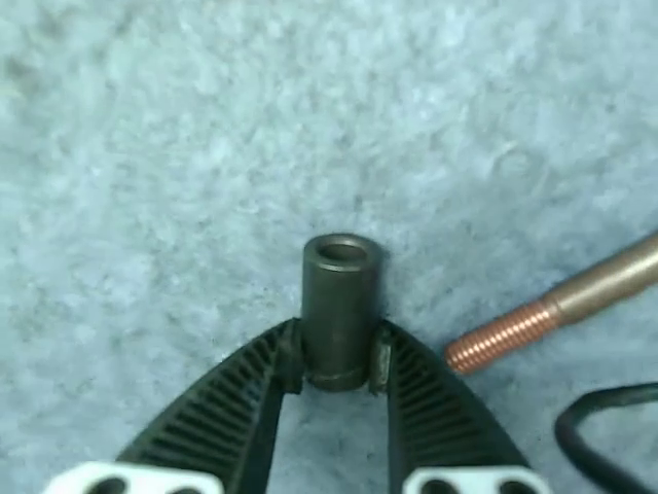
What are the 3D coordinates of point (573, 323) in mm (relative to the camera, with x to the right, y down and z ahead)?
(54, 18, 108)

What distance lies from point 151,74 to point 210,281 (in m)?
0.049

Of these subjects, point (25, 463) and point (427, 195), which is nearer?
point (427, 195)

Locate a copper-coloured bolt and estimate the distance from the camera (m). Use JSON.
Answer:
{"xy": [551, 311], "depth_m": 0.106}

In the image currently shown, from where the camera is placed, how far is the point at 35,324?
0.124 m

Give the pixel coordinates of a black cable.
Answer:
[573,424]

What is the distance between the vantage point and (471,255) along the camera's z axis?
10.8 centimetres

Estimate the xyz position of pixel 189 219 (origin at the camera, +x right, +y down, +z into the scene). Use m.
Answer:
(-0.036, -0.007, 0.109)

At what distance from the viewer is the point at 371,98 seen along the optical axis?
96 millimetres

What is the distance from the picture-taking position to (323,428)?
0.431 feet

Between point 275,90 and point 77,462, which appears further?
point 77,462

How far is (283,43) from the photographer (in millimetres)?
93

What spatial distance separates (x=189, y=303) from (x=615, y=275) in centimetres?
10.0

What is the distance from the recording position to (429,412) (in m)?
0.090

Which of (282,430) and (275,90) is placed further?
(282,430)

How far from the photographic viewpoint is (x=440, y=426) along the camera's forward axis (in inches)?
3.42

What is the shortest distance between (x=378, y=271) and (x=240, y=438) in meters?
0.042

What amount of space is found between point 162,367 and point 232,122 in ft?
0.229

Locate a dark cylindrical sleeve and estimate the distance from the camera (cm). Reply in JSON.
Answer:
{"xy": [340, 305], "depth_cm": 9.8}

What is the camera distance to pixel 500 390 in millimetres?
123
